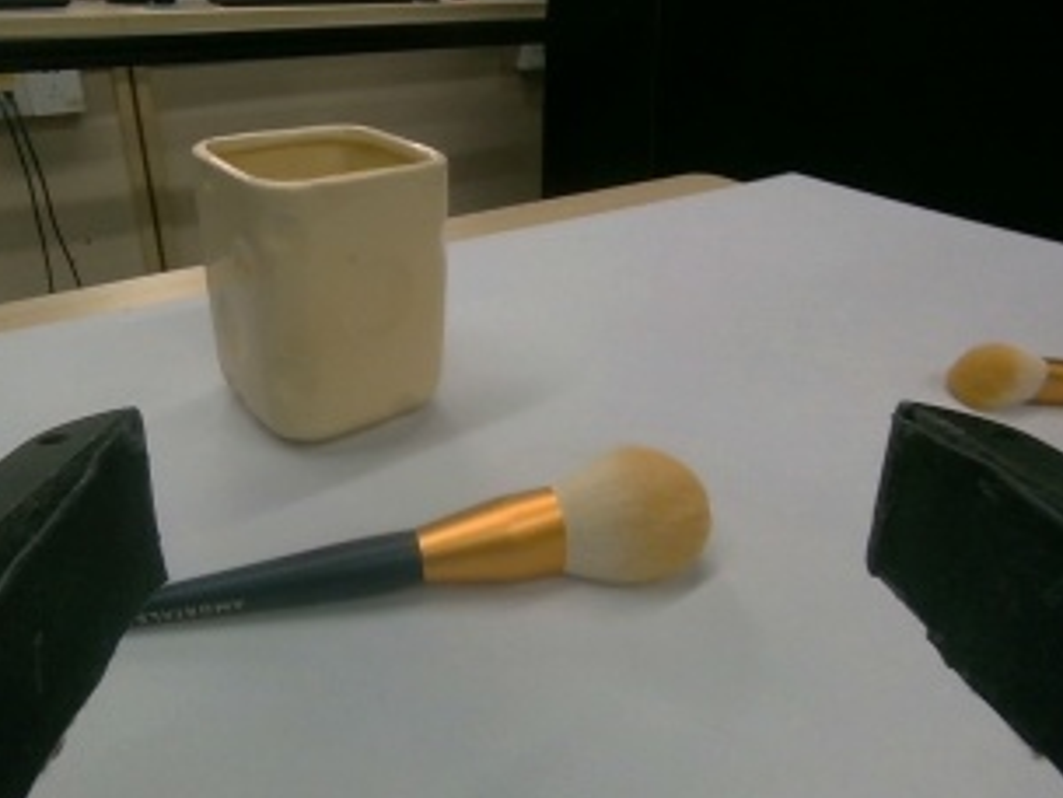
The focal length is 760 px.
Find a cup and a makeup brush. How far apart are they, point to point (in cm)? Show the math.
Cup: at (319, 197), depth: about 25.7 cm
Makeup brush: at (613, 526), depth: about 23.7 cm
Offset across the image: about 14.3 cm
Depth offset = 25.7 - 23.7 = 2.0 cm
Total distance = sqrt(offset across the image^2 + depth offset^2) = sqrt(14.3^2 + 2.0^2) = 14.4 cm
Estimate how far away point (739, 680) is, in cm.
21.6
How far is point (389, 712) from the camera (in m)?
0.205
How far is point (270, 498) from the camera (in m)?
0.284
